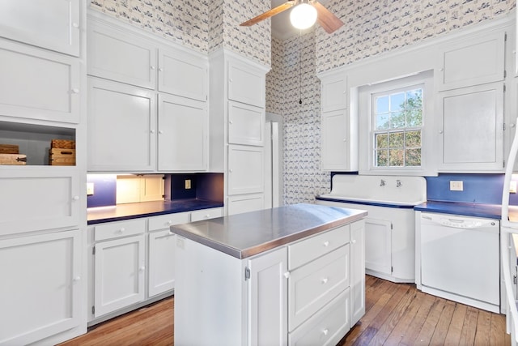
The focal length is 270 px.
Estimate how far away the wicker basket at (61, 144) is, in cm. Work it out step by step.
Edge pixels: (50, 143), (75, 144)
Actual size ≈ 19.1 cm
Size in the image = √((75 - 50)² + (144 - 143)²) = 25 px
Distance = focal length · actual size / size in the image = 270 · 19.1 / 25 = 206.3 cm
